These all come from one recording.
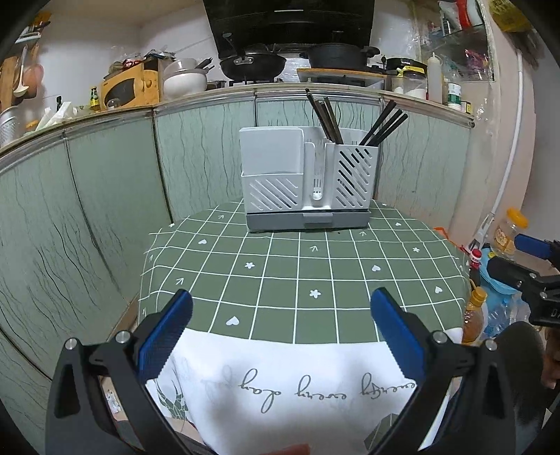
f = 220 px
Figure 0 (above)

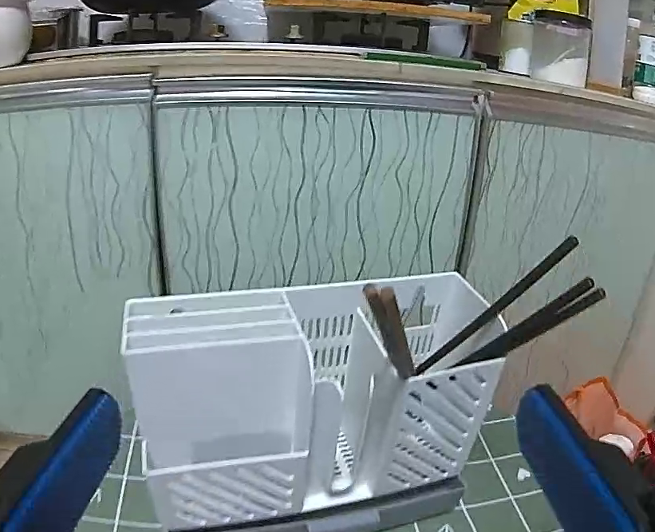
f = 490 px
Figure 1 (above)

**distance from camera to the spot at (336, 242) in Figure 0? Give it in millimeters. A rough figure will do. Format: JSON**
{"answer_mm": 373}

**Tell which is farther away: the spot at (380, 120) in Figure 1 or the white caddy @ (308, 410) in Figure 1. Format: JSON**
{"answer": "spot at (380, 120) in Figure 1"}

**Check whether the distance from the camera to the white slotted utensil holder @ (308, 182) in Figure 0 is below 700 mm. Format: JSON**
{"answer": true}

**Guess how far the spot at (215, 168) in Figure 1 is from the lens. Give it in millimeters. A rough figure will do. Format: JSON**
{"answer_mm": 645}

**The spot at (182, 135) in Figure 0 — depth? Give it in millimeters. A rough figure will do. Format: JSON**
{"answer_mm": 758}

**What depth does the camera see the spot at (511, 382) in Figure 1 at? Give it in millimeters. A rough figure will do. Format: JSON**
{"answer_mm": 866}

